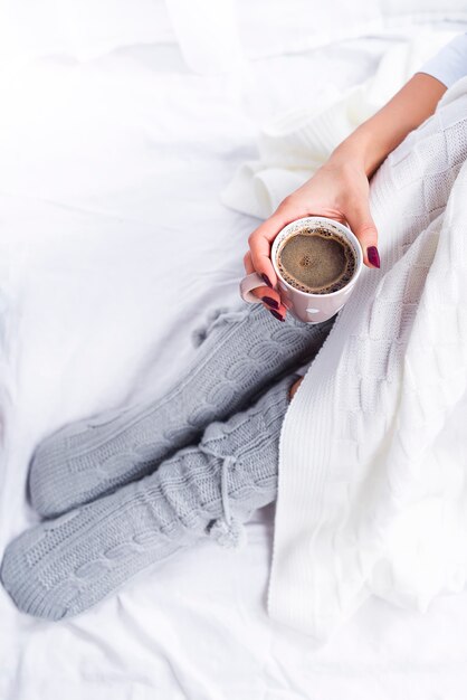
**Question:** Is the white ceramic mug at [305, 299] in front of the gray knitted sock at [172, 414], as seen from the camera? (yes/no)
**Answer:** yes

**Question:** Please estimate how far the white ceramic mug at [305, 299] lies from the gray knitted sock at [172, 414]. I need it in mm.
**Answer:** I get 285 millimeters.

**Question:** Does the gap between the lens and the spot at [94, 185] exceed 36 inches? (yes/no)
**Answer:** yes

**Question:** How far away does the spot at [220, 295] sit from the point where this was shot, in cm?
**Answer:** The depth is 114.7 centimeters.

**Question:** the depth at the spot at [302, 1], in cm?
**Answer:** Somewhere near 130.4 centimeters.

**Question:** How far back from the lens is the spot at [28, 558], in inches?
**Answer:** Somewhere near 40.5 inches.

